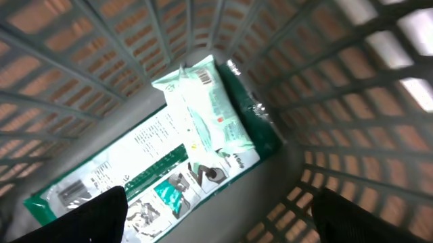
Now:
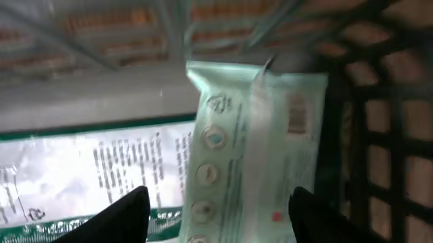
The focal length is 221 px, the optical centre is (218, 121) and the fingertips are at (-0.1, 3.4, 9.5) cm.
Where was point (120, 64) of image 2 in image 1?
[126, 96]
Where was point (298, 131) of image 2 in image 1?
[208, 82]
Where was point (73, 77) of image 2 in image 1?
[112, 113]
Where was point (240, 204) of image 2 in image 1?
[201, 121]
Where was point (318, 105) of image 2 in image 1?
[211, 68]
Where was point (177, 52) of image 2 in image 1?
[144, 80]
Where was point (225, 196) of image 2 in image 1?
[193, 122]
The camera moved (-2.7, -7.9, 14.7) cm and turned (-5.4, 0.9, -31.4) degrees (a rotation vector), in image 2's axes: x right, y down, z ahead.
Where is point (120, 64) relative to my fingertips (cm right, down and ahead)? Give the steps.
Match in image 1: (126, 96)
Lens distortion: small
With the camera's turn undone = (126, 96) rotated by (5.4, -0.9, 31.4) degrees = (153, 28)
Parallax in y = 28 − 64 = -36 px
Pixels from centre = 28 − 121 = -93 px
Depth = (focal length × move down − pixels from centre × move ahead) / parallax = (221 × (-7.9) − (-93) × 14.7) / (-36) = (-1745.9 − (-1367.1)) / (-36) = -378.8 / (-36) = 10.5 cm
Right of the camera = (x − centre x) × depth / focal length = (120 − 218) × 10.5 / 221 = -4.7 cm
Down from the camera = (y − centre y) × depth / focal length = (64 − 121) × 10.5 / 221 = -2.7 cm
From the fingertips = (right, down, depth) − fingertips = (-4.7, -2.7, 10.5) − (-0.1, 3.4, 9.5) = (-4.6, -6.1, 1.0) cm
Would closing now pinch that exact spot? no
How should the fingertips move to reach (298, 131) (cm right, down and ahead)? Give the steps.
Match in image 1: (208, 82)
Lens distortion: small
With the camera's turn undone = (208, 82) rotated by (5.4, -0.9, 31.4) degrees = (232, 61)
Parallax in y = 61 − 131 = -70 px
Pixels from centre = 61 − 121 = -60 px
Depth = (focal length × move down − pixels from centre × move ahead) / parallax = (221 × (-7.9) − (-60) × 14.7) / (-70) = (-1745.9 − (-882)) / (-70) = -863.9 / (-70) = 12.3 cm
Right of the camera = (x − centre x) × depth / focal length = (298 − 218) × 12.3 / 221 = 4.5 cm
Down from the camera = (y − centre y) × depth / focal length = (131 − 121) × 12.3 / 221 = 0.6 cm
From the fingertips = (right, down, depth) − fingertips = (4.5, 0.6, 12.3) − (-0.1, 3.4, 9.5) = (4.6, -2.8, 2.8) cm
Would closing now pinch that exact spot? no
